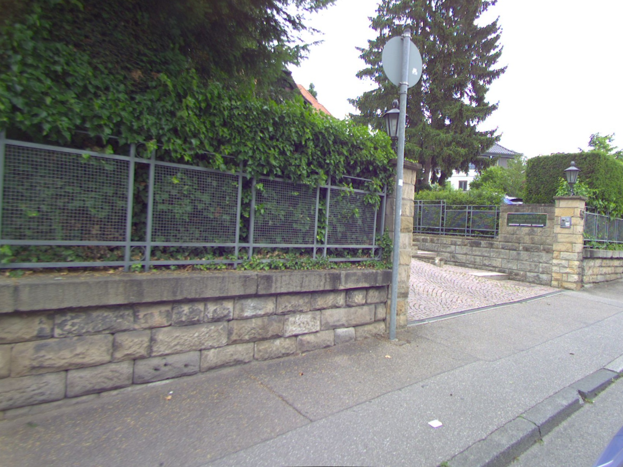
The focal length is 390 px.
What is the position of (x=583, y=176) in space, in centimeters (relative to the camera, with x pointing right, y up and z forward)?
(691, 141, 950)

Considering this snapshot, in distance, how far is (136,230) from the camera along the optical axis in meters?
3.38

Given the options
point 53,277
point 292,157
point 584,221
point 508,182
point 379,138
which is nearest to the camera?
point 53,277

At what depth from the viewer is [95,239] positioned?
2990mm

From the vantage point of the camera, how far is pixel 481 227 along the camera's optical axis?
1075 centimetres

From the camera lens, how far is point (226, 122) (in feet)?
11.5

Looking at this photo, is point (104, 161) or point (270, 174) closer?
point (104, 161)

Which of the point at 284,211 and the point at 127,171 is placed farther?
the point at 284,211

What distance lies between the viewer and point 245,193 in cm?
378

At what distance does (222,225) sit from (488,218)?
908cm

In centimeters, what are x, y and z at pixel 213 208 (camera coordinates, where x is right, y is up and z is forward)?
(-89, 22, 355)

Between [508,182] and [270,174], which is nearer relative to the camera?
[270,174]

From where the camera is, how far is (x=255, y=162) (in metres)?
3.70

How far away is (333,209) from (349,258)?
1.98 ft

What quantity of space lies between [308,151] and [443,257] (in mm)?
6874

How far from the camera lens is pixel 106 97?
9.73 ft

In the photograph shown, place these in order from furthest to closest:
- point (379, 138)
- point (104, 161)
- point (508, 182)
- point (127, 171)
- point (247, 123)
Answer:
point (508, 182)
point (379, 138)
point (247, 123)
point (127, 171)
point (104, 161)

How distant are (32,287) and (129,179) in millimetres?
1041

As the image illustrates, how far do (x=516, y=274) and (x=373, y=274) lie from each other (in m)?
7.03

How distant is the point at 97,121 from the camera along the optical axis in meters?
2.91

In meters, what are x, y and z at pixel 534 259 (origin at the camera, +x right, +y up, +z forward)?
(5.60, -0.62, 9.47)

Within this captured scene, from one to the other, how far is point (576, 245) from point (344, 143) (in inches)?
287

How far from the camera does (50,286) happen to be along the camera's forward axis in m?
2.63
